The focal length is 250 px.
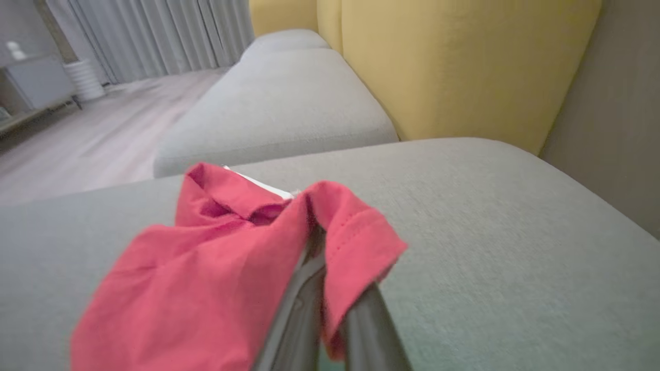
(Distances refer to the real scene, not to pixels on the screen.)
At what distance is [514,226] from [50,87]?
3151 mm

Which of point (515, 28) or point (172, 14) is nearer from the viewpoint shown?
point (515, 28)

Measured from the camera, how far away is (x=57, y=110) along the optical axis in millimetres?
2332

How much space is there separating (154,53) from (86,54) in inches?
27.39

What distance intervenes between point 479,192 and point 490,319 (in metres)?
0.153

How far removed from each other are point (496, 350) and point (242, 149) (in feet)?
1.706

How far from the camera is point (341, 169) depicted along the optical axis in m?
0.341

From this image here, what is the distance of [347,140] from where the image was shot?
0.541 m

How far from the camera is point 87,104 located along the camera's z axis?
236.1 cm

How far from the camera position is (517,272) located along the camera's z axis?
0.201 meters

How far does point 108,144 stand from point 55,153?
0.360 m

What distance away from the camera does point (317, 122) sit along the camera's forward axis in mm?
553

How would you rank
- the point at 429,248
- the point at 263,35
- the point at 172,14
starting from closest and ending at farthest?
the point at 429,248
the point at 263,35
the point at 172,14

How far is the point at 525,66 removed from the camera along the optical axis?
445 mm

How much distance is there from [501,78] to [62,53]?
11.730 ft

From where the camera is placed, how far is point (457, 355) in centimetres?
15.9

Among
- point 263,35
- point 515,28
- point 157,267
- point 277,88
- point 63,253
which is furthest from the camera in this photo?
point 263,35

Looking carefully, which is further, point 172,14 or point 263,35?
point 172,14

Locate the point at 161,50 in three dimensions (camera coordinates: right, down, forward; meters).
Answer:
(-2.000, -1.838, 2.911)

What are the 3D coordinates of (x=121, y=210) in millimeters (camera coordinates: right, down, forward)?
(-261, 5, 310)

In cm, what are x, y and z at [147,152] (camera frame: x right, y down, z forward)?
(-99.6, -29.4, 135.7)

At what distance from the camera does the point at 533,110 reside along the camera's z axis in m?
0.504

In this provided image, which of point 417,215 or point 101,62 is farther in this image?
point 101,62
